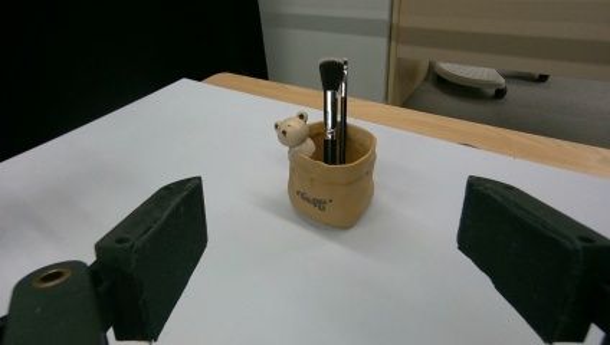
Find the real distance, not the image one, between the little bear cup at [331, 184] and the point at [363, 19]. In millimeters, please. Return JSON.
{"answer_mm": 1367}
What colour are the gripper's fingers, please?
Very dark, nearly black
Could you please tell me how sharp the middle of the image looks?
The middle of the image is reasonably sharp, though fine details are a little soft.
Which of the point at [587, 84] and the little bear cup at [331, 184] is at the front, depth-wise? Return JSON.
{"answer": "little bear cup at [331, 184]"}
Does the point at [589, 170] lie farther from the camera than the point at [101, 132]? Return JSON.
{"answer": false}
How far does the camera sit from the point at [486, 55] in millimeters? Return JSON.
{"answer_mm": 1256}
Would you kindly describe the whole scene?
A tan holder shaped like a small sack, with a little bear figure at its rim, stands on a white surface and holds brushes. The dark fingers of a gripper reach in from the left and right. Behind it are a strip of light wood, a dark area at the upper left and part of a grey floor.
